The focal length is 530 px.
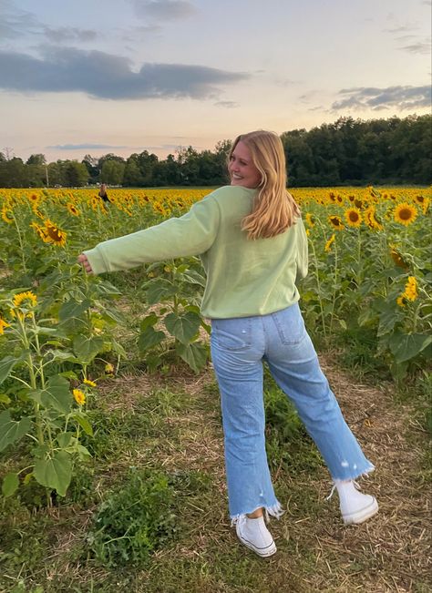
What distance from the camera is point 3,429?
218 centimetres

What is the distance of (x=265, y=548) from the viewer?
213 centimetres

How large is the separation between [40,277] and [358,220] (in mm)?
4238

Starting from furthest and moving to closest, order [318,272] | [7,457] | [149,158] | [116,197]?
[149,158] > [116,197] > [318,272] > [7,457]

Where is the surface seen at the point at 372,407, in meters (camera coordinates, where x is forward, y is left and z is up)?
(3.36, -0.98, -0.70)

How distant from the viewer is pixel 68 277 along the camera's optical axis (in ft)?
11.1

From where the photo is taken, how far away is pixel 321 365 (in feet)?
13.1

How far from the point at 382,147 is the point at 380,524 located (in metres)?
42.8

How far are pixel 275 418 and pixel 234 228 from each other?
1.54 metres

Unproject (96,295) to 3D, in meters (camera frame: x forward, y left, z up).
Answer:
(3.35, 0.75, 0.01)

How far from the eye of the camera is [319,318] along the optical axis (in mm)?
4914

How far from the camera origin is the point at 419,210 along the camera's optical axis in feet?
29.2

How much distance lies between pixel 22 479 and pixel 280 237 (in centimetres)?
172

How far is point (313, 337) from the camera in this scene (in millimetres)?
4336

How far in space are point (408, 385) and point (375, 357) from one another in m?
0.38

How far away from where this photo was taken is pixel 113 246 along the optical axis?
179 cm

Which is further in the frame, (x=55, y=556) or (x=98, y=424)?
(x=98, y=424)

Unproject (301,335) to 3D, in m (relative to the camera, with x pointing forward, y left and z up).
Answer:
(2.10, -0.33, -0.15)

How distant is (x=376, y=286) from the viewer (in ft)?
14.1

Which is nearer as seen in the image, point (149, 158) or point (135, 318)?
point (135, 318)

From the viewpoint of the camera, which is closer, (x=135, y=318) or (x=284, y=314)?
(x=284, y=314)

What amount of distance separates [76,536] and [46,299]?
178cm

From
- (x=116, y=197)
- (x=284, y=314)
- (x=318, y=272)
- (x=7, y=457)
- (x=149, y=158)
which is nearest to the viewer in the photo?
(x=284, y=314)
